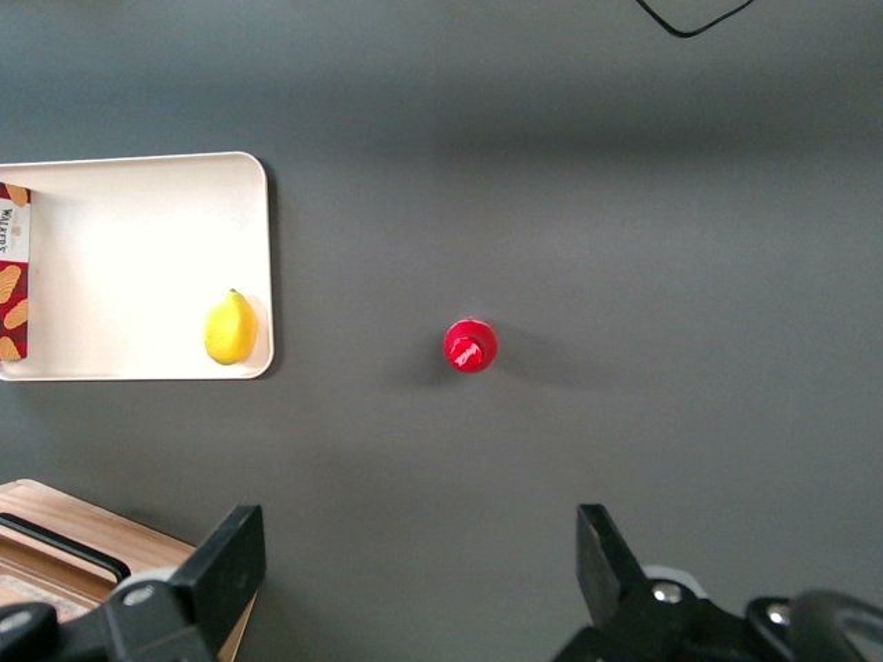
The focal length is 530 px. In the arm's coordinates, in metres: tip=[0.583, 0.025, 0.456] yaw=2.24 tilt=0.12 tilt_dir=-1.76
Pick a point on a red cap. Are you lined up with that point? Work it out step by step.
Red cap: pixel (471, 341)
Going straight down, the gripper lands at: (473, 361)
Error right in the image ~ 0.003 m
Error up in the image ~ 0.031 m
Image right, in the arm's axes = (cos(yaw), sin(yaw)) = (cos(2.24), sin(2.24)) = (-0.620, 0.784)
Image up, in the arm's axes = (-sin(yaw), cos(yaw)) = (-0.784, -0.620)
Move = error right * image right + error up * image up = 0.003 * (-0.620, 0.784) + 0.031 * (-0.784, -0.620) = (-0.026, -0.017) m
New position = tip + move = (0.583, 0.025) + (-0.026, -0.017) = (0.557, 0.008) m
Length of the move = sqrt((-0.026)**2 + (-0.017)**2) = 0.031 m
Lined up (within 0.02 m)? 0.031 >= 0.02, so no
